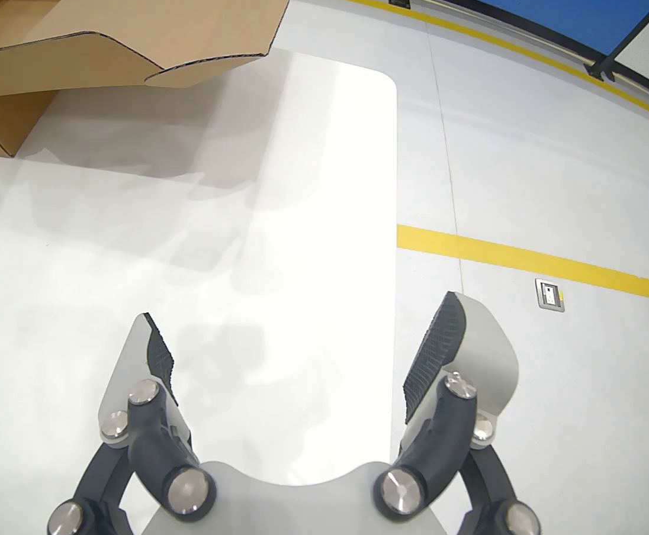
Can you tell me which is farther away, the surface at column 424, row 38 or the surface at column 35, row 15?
The surface at column 424, row 38

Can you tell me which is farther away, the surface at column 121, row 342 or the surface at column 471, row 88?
The surface at column 471, row 88

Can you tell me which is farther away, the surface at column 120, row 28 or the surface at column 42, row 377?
The surface at column 120, row 28

